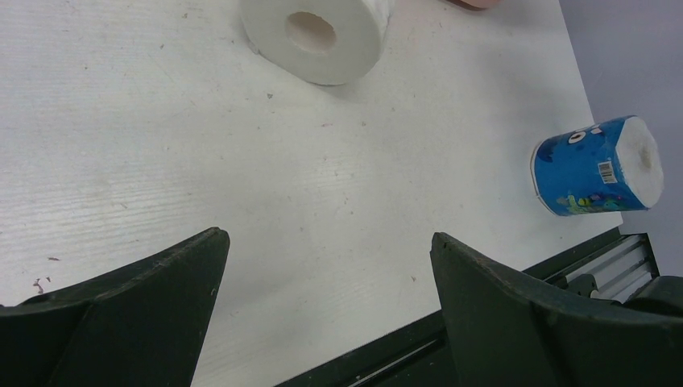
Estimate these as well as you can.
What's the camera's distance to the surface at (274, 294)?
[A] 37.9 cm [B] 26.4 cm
B
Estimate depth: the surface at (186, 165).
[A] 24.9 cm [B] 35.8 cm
A
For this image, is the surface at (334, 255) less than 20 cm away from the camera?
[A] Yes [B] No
B
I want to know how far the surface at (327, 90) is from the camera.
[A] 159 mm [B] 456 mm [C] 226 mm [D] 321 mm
D
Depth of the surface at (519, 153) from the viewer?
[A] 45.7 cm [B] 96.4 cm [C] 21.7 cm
A
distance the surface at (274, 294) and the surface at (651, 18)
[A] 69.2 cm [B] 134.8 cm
A
